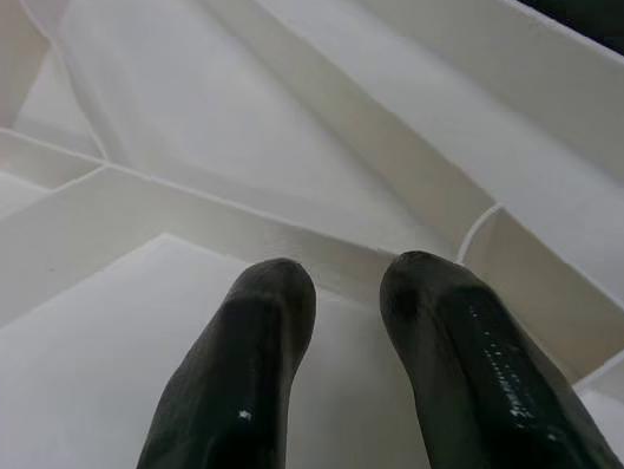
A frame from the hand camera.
Of pixel (399,349) and pixel (369,162), the more distant from the viewpoint is pixel (369,162).
Comparing pixel (230,88) with pixel (605,182), the object at greater depth is pixel (230,88).
The camera is separated from pixel (268,59) by 18.1 cm.
The direct distance between pixel (268,59) and pixel (230,88) works out to 1.8 cm.
Measured from the camera, the closer of pixel (572,403) and pixel (356,201) is pixel (572,403).
The vector from pixel (399,349) to pixel (369,162) has a length of 7.9 cm.
